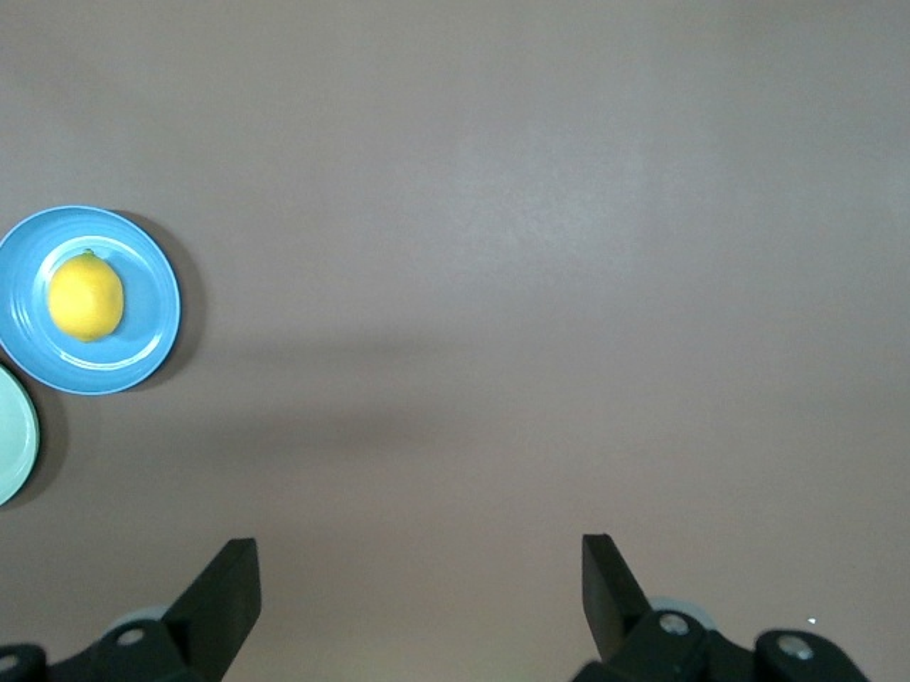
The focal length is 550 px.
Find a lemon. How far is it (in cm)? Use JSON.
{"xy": [86, 297], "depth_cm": 53.2}
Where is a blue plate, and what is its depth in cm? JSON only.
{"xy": [148, 306], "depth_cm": 58.4}
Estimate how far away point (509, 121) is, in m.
0.574
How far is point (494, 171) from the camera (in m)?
0.581
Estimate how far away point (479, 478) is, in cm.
62.4
